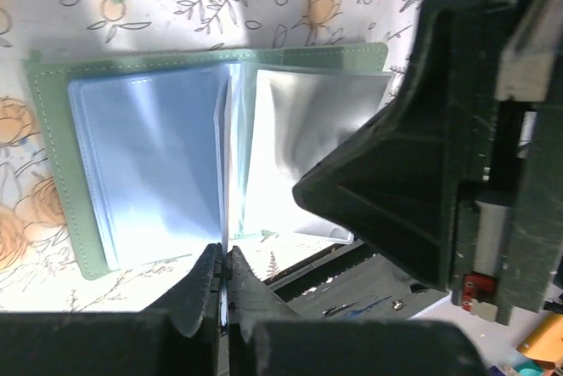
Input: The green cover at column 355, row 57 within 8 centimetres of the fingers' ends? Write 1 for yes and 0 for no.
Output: 0
